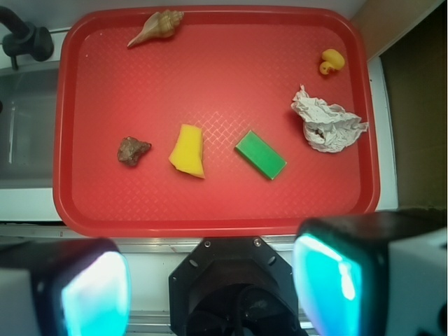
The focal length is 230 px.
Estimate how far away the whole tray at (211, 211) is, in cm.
29.5
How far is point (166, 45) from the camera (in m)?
0.304
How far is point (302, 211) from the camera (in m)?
0.288
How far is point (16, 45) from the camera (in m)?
0.276
